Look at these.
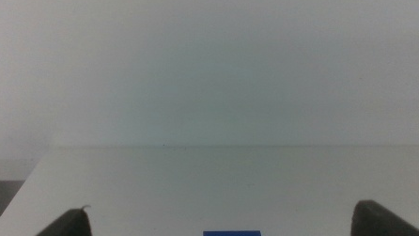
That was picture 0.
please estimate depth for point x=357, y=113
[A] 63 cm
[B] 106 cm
A
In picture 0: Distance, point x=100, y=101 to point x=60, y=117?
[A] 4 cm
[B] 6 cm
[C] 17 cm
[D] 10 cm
B
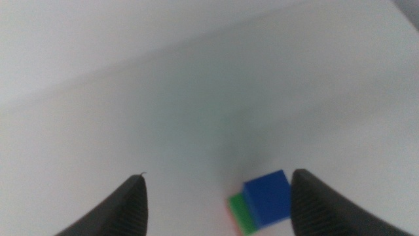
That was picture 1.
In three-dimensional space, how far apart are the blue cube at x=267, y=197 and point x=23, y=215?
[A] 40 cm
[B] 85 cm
A
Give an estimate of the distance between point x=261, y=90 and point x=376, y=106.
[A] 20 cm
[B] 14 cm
A
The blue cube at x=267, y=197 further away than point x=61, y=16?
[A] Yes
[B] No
B
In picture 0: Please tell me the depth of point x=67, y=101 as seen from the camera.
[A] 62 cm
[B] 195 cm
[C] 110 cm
A
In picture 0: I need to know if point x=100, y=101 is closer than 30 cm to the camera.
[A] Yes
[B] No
B
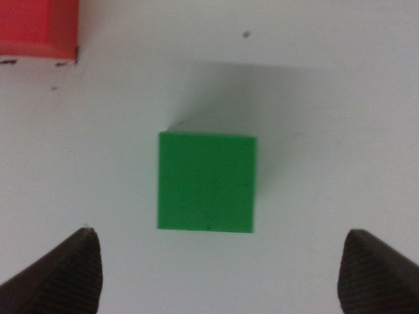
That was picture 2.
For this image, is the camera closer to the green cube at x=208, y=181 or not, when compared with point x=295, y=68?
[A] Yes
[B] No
A
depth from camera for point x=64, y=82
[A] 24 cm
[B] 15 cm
A
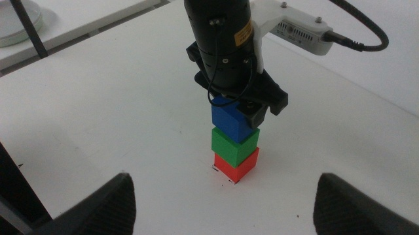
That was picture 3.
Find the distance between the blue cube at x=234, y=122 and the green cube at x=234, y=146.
5 cm
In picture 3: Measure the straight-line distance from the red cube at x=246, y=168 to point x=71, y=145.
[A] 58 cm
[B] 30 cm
B
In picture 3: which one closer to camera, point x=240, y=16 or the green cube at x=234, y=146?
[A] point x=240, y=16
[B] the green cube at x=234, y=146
A
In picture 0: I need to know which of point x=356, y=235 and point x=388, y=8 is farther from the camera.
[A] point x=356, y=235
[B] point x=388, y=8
B
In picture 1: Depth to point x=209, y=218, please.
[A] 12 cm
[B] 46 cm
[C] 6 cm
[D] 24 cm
B
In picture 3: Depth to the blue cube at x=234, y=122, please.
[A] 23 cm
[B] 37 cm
B
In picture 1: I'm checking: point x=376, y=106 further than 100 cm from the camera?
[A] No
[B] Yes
A
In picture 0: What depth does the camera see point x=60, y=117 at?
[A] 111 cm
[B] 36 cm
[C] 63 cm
C
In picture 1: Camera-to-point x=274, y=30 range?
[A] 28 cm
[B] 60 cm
B
